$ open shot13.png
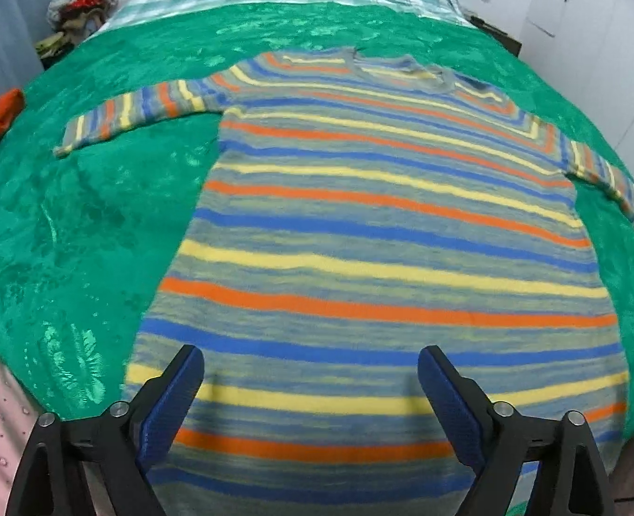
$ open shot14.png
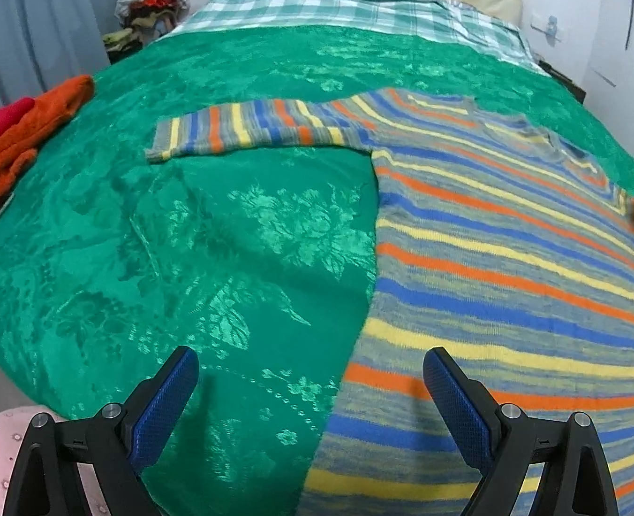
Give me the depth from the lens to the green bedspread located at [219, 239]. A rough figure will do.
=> Maybe 0.19 meters.
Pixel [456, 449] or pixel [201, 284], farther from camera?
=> Pixel [201, 284] is further.
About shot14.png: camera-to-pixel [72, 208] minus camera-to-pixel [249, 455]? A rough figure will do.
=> Roughly 0.11 meters.
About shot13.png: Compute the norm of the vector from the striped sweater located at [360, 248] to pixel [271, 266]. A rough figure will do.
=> It's about 0.06 meters.
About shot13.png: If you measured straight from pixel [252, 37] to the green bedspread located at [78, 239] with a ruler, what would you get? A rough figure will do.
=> About 0.48 meters.
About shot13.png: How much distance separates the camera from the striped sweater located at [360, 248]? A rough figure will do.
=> It's 0.18 meters away.
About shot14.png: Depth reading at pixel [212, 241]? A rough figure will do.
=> It's 0.19 meters away.
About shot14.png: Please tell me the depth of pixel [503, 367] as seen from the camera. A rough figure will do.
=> It's about 0.14 meters away.
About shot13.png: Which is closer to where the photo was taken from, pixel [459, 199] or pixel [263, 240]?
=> Pixel [263, 240], I think.
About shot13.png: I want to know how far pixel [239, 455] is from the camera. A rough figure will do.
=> Somewhere near 0.11 meters.
